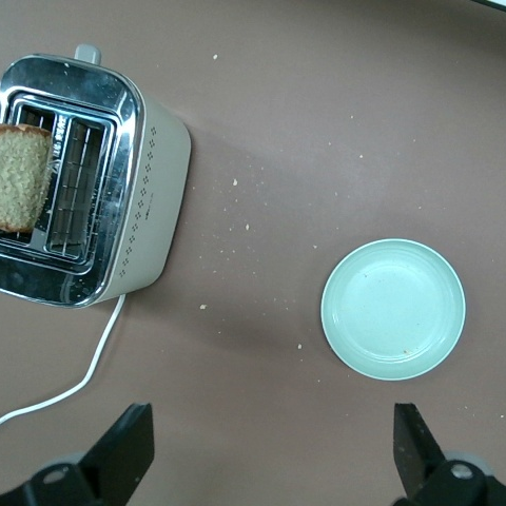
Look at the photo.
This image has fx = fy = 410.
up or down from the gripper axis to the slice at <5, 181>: up
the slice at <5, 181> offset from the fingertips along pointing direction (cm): 23.1
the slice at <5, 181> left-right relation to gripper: left
